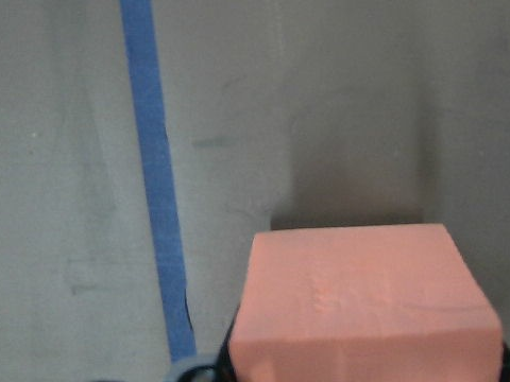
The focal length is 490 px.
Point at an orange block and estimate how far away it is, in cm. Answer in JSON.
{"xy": [375, 311], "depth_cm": 11.9}
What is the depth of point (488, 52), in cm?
15.6
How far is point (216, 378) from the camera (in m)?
0.106
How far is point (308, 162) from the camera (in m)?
0.166
